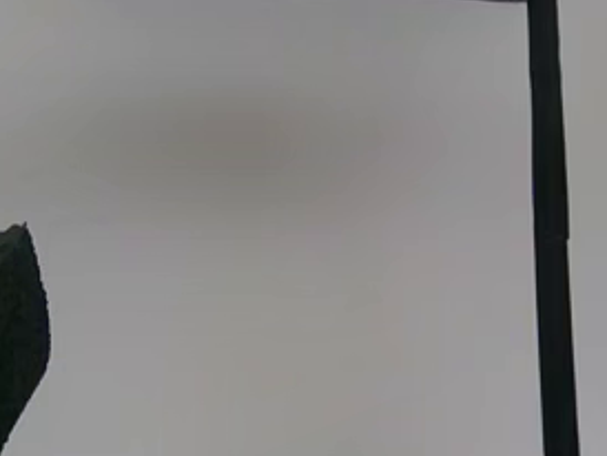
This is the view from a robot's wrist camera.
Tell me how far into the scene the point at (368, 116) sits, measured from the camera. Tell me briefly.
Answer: From the viewpoint of this photo, the point at (368, 116) is 49.2 cm away.
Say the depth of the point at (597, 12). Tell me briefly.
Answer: The point at (597, 12) is at a depth of 51.3 cm.
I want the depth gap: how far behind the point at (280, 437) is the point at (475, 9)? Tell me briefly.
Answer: In this image, the point at (475, 9) is behind the point at (280, 437) by roughly 9.0 cm.
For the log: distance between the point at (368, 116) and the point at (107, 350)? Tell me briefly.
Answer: The distance of the point at (368, 116) from the point at (107, 350) is about 18.7 cm.
